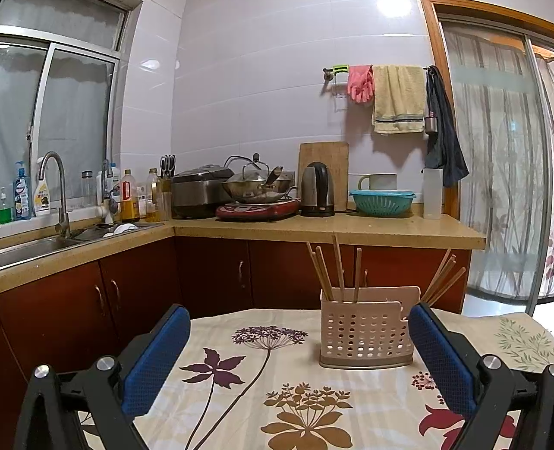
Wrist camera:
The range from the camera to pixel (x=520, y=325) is 43 centimeters.
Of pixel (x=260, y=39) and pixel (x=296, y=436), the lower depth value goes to pixel (x=296, y=436).
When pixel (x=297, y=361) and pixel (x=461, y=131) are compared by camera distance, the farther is pixel (x=461, y=131).
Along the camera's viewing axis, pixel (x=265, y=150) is 146 centimeters out.
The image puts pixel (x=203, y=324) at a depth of 64 centimeters.
